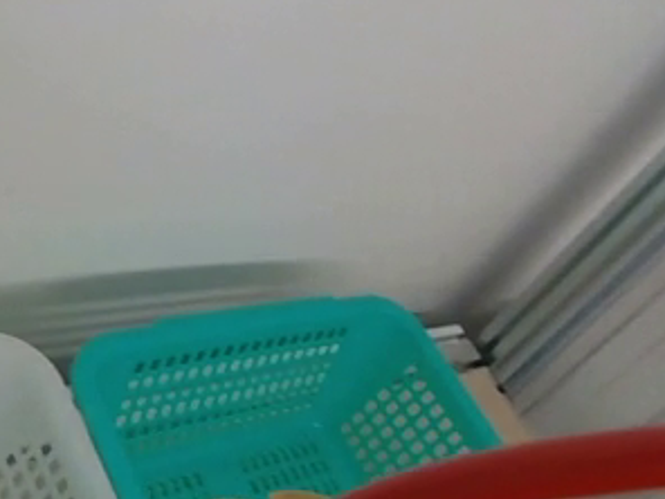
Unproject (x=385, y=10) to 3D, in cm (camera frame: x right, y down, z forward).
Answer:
(2.9, -13.6, 49.7)

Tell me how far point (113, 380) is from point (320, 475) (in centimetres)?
19.5

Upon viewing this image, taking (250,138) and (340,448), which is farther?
(340,448)

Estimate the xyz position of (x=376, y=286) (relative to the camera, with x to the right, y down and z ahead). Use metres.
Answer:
(0.037, 0.032, 0.784)

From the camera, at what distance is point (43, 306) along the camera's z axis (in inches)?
22.11

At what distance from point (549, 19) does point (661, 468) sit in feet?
1.876

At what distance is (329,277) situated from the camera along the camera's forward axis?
2.374 feet

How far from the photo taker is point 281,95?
20.10 inches

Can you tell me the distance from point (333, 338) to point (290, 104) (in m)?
0.164

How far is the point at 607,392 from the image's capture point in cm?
79.0

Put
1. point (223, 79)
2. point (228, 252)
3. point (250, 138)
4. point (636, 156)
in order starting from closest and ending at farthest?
point (223, 79) → point (250, 138) → point (228, 252) → point (636, 156)

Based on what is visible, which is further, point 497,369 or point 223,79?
point 497,369

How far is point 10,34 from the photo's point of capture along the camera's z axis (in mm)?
383

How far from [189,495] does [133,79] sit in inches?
10.42

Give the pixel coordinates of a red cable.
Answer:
(553,468)

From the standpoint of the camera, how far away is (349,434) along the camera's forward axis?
63.4 cm

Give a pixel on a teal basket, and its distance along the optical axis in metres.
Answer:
(418, 423), 0.601 metres

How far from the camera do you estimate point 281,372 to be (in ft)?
1.916

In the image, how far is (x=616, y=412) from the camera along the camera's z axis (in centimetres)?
78.6
